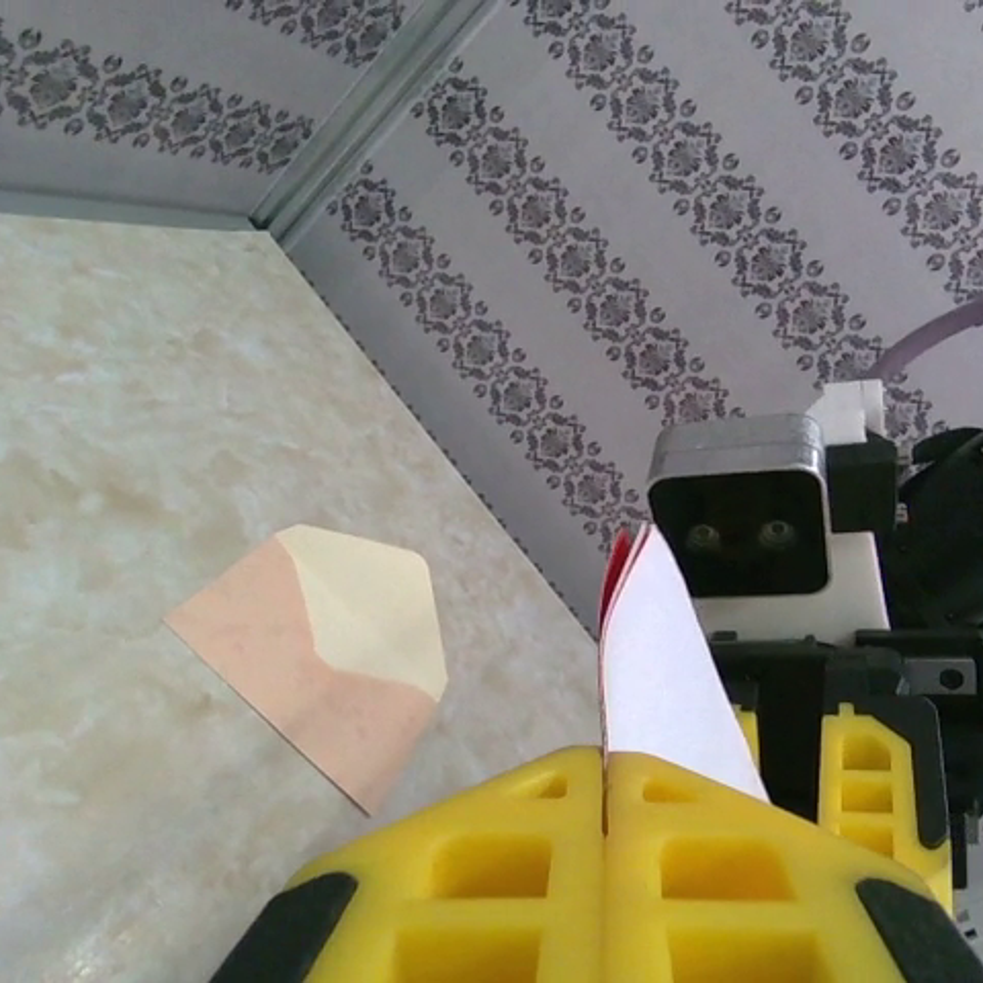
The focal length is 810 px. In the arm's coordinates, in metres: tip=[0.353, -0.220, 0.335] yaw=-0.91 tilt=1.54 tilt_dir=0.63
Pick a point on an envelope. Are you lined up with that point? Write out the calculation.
Envelope: pixel (316, 666)
Spot straight below the gripper: left of the picture
Offset right in the picture ~ 0.061 m
Offset up in the picture ~ 0.320 m
Picture right, in the arm's axes = (cos(yaw), sin(yaw)) = (cos(-0.91), sin(-0.91)) = (0.614, -0.790)
Picture up, in the arm's axes = (-sin(yaw), cos(yaw)) = (0.790, 0.614)
Move = offset right * picture right + offset up * picture up = 0.061 * (0.614, -0.790) + 0.320 * (0.790, 0.614) = (0.290, 0.148) m
Goal = tip + move = (0.353, -0.220) + (0.290, 0.148) = (0.643, -0.072) m
Distance to move = sqrt(0.290**2 + 0.148**2) = 0.326 m
Lined up (within 0.02 m)? 0.326 >= 0.02, so no
